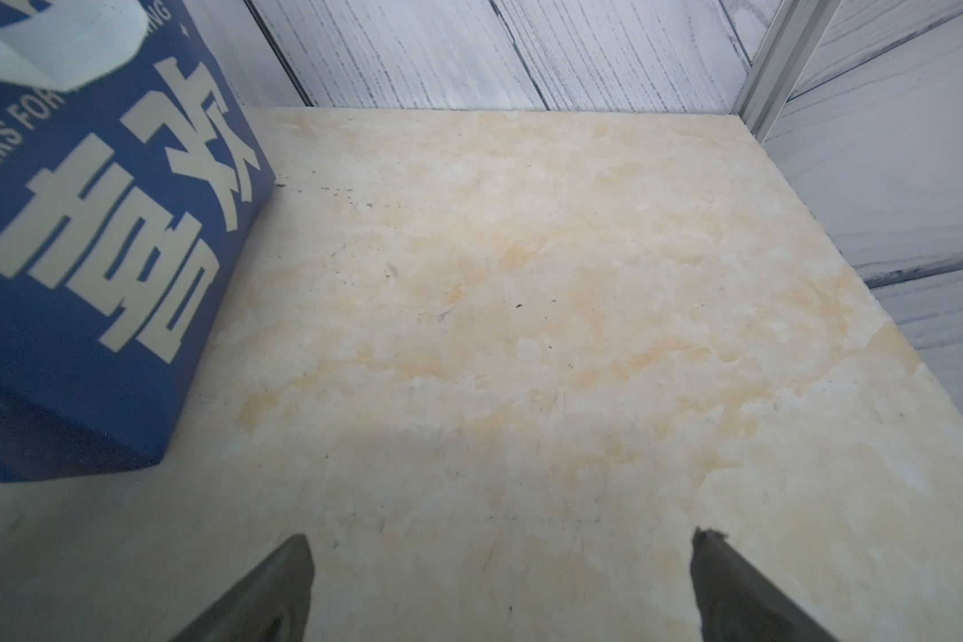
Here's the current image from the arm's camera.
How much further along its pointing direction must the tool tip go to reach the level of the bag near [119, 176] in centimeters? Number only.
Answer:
9.0
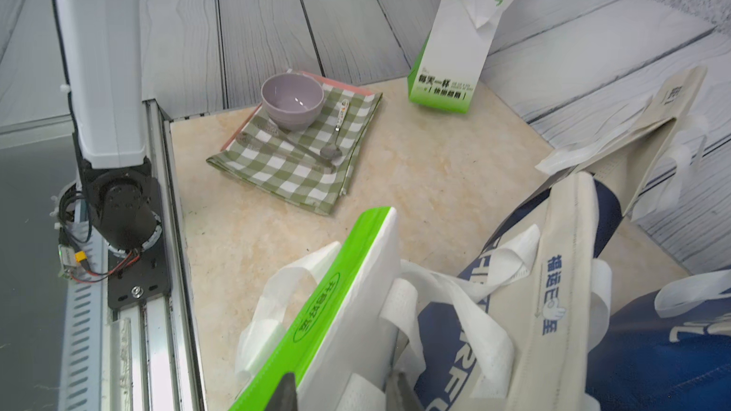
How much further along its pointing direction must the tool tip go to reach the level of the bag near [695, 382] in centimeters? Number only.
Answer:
11.2
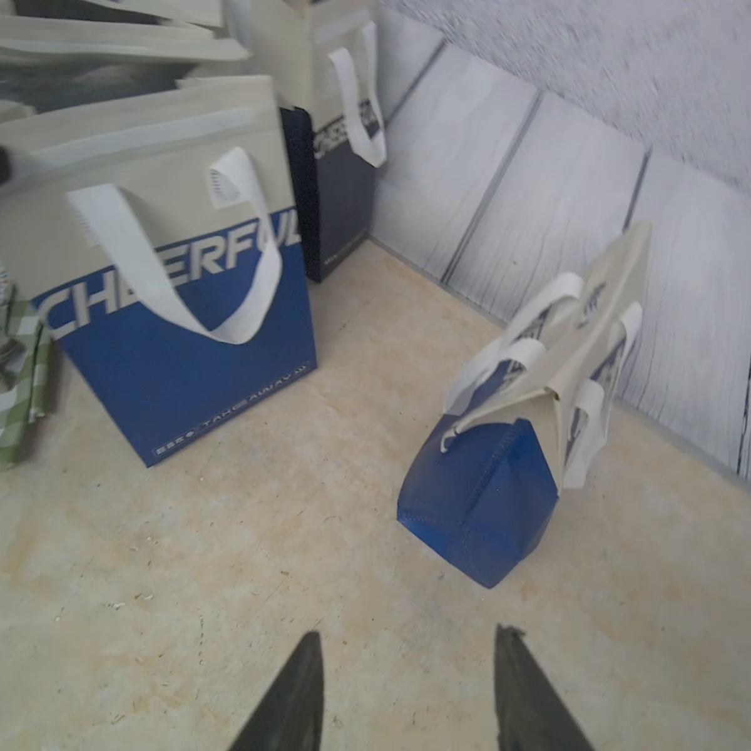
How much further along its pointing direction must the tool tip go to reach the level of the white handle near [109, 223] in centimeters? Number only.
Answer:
20.7
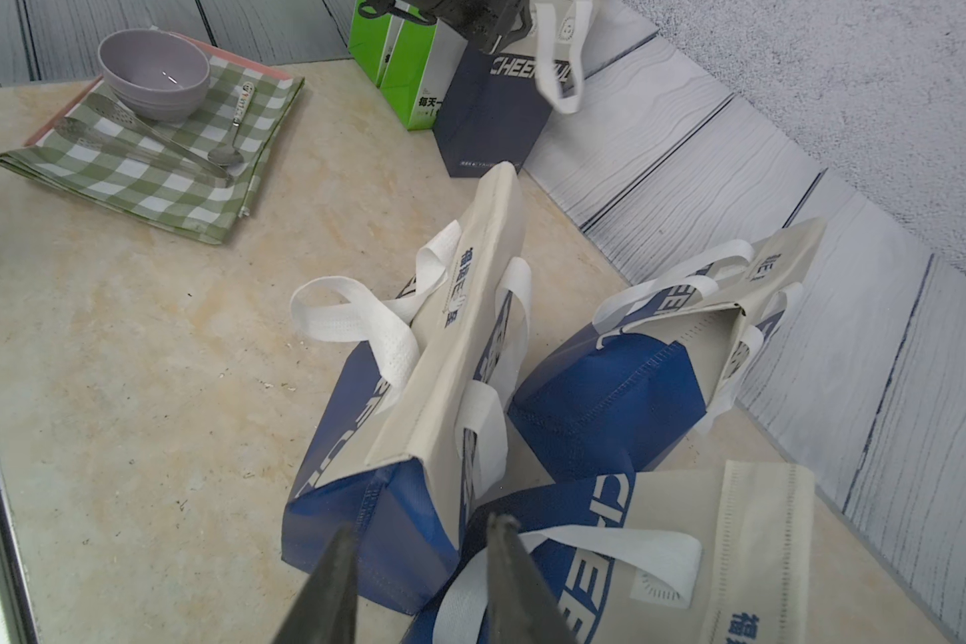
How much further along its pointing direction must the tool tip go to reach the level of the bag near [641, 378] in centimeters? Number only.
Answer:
21.7
